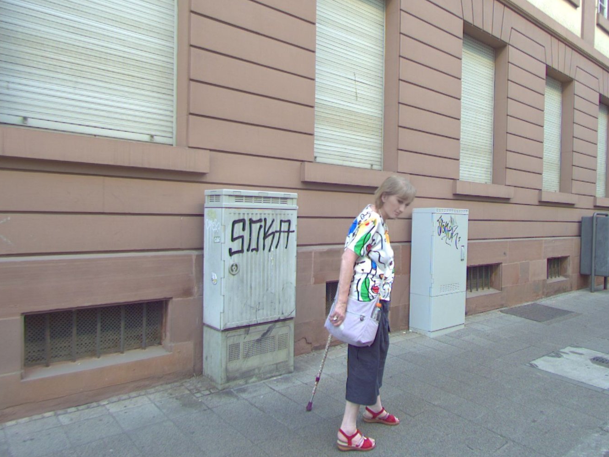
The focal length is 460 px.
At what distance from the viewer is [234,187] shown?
3.60 m

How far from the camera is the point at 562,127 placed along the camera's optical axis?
9.01 meters

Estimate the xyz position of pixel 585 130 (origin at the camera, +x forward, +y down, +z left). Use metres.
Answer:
(9.21, -1.91, -5.69)

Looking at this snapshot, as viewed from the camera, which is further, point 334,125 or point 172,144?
point 334,125

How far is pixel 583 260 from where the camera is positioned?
9.20 metres

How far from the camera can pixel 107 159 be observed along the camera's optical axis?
10.8ft

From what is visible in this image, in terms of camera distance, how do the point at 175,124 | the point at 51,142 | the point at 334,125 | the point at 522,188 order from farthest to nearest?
the point at 522,188 > the point at 334,125 > the point at 175,124 > the point at 51,142

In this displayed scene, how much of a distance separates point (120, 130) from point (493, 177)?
5.85 meters

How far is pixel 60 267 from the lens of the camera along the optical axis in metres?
3.14

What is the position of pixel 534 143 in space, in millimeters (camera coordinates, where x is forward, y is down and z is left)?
(7775, -1392, -3921)

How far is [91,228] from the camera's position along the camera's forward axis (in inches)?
129

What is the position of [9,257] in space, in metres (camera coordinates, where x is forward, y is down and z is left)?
(2.96, 0.18, 1.91)

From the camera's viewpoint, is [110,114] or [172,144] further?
[172,144]

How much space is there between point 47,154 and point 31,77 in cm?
61

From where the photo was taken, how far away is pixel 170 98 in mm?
3903

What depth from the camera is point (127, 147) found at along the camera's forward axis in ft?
11.0

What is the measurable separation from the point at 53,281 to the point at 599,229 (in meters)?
9.46

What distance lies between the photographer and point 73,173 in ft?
10.6

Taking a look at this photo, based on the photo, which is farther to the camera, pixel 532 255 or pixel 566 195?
pixel 566 195

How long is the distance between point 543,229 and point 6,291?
315 inches

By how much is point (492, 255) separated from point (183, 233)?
494 centimetres

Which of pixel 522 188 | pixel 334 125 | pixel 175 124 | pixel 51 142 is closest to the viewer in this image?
pixel 51 142

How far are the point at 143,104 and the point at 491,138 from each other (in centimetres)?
564
